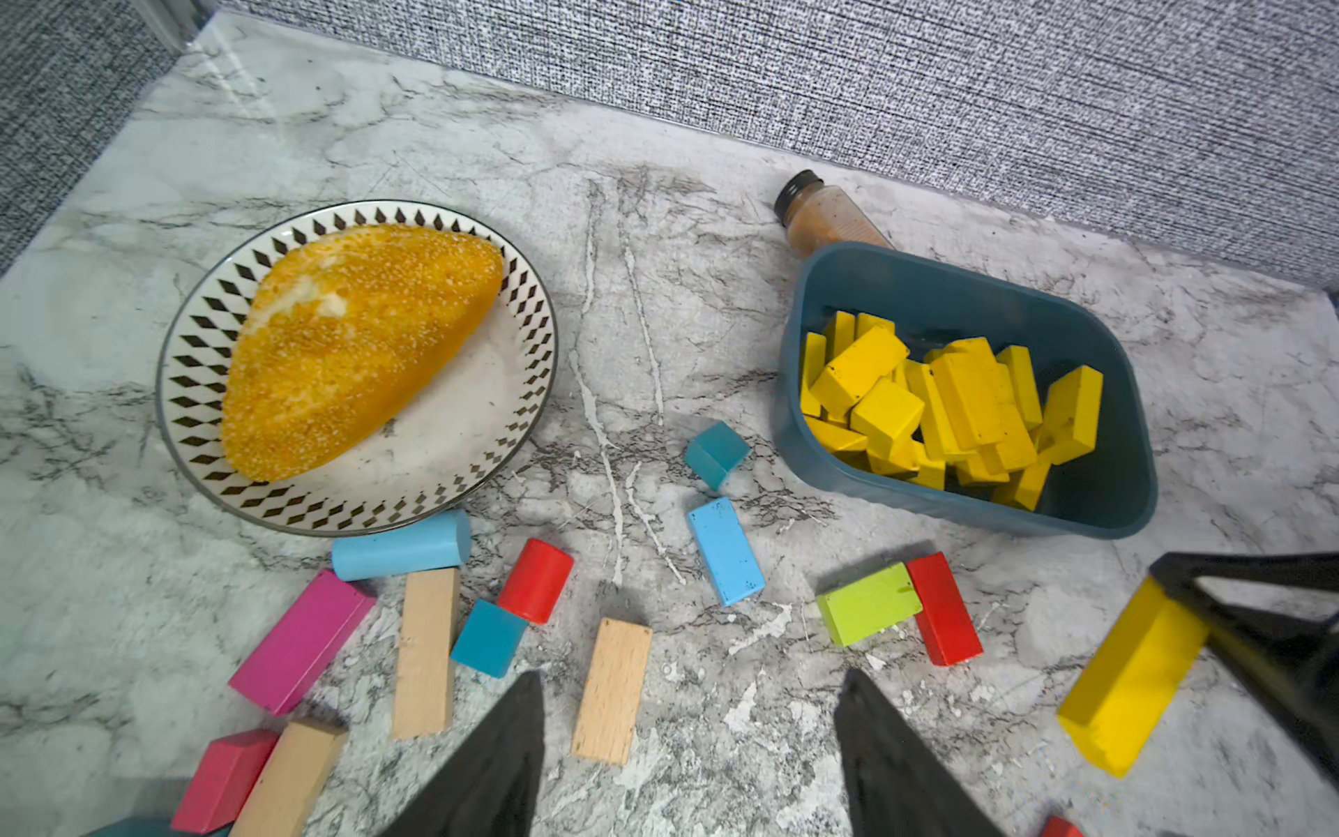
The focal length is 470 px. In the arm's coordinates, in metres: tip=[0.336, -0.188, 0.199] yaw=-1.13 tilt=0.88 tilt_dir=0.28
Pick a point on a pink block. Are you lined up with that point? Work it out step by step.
Pink block: pixel (281, 669)
Going straight down, the gripper lands at: (626, 656)
Error right in the picture: about -0.166 m
Error up in the picture: about -0.003 m
Picture right, in the arm's axes = (cos(yaw), sin(yaw)) = (cos(-1.13), sin(-1.13)) = (0.427, -0.904)
Picture up, in the arm's axes = (-sin(yaw), cos(yaw)) = (0.904, 0.427)
Move = error right * picture right + error up * picture up = -0.166 * (0.427, -0.904) + (-0.003) * (0.904, 0.427) = (-0.074, 0.149) m
New position = tip + move = (0.336, -0.188) + (-0.074, 0.149) = (0.262, -0.039) m
Length of the move = sqrt((-0.074)^2 + 0.149^2) = 0.166 m
Lined up (within 0.02 m)? 0.166 >= 0.02, so no
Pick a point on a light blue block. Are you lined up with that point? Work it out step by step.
Light blue block: pixel (727, 553)
Going straight down, the gripper lands at: (626, 656)
Error right in the picture: about 0.060 m
Error up in the picture: about 0.051 m
Picture right, in the arm's axes = (cos(yaw), sin(yaw)) = (cos(-1.13), sin(-1.13)) = (0.427, -0.904)
Picture up, in the arm's axes = (-sin(yaw), cos(yaw)) = (0.904, 0.427)
Move = error right * picture right + error up * picture up = 0.060 * (0.427, -0.904) + 0.051 * (0.904, 0.427) = (0.072, -0.032) m
New position = tip + move = (0.336, -0.188) + (0.072, -0.032) = (0.408, -0.220) m
Length of the move = sqrt(0.072^2 + (-0.032)^2) = 0.079 m
Lined up (within 0.02 m)? 0.079 >= 0.02, so no
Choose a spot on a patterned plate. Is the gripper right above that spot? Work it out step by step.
Patterned plate: pixel (453, 437)
Going straight down, the gripper lands at: (626, 656)
Error right in the picture: about -0.107 m
Error up in the picture: about 0.115 m
Picture right, in the arm's axes = (cos(yaw), sin(yaw)) = (cos(-1.13), sin(-1.13)) = (0.427, -0.904)
Picture up, in the arm's axes = (-sin(yaw), cos(yaw)) = (0.904, 0.427)
Move = error right * picture right + error up * picture up = -0.107 * (0.427, -0.904) + 0.115 * (0.904, 0.427) = (0.058, 0.146) m
New position = tip + move = (0.336, -0.188) + (0.058, 0.146) = (0.394, -0.042) m
Length of the move = sqrt(0.058^2 + 0.146^2) = 0.157 m
Lined up (within 0.02 m)? 0.157 >= 0.02, so no
